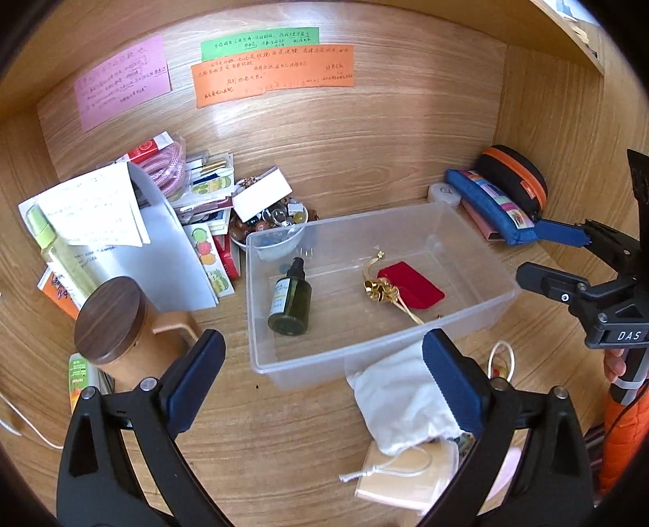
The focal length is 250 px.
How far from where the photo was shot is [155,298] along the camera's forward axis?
0.26 meters

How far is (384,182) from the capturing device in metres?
0.40

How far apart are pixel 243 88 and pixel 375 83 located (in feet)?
0.59

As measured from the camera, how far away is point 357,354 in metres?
0.18

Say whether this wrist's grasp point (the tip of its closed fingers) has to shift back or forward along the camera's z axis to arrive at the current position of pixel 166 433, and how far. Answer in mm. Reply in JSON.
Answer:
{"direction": "back", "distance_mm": 87}

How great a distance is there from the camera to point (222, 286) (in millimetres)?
293

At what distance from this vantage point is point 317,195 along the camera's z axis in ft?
1.26

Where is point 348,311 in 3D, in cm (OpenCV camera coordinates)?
(2.7, 5.7, 28.2)

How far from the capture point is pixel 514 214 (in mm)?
305

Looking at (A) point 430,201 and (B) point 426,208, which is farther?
(A) point 430,201

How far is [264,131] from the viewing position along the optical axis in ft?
0.96

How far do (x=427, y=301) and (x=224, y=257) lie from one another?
0.794ft

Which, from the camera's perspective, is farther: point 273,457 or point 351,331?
point 351,331

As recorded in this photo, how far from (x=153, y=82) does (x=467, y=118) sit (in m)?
0.50

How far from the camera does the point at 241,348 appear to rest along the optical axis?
0.25 m

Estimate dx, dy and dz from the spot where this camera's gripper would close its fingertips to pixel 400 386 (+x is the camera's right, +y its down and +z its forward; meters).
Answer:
(0.056, 0.057, 0.031)

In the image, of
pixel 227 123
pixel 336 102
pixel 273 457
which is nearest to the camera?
pixel 273 457

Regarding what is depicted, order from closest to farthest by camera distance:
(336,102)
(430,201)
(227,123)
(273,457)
(273,457) < (227,123) < (336,102) < (430,201)

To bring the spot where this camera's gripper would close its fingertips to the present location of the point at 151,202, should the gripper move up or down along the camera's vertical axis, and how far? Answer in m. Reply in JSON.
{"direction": "up", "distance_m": 0.088}

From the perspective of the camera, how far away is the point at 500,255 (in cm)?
33.3

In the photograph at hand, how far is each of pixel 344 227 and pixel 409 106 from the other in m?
0.23

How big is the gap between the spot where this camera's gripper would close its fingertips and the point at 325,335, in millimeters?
138

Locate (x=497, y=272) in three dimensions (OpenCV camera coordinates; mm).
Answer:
(185, 11, 220)

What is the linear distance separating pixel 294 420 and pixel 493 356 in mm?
226

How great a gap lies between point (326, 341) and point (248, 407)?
108mm

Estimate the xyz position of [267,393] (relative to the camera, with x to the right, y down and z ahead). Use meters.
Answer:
(-0.056, 0.129, 0.217)

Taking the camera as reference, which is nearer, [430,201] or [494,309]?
[494,309]
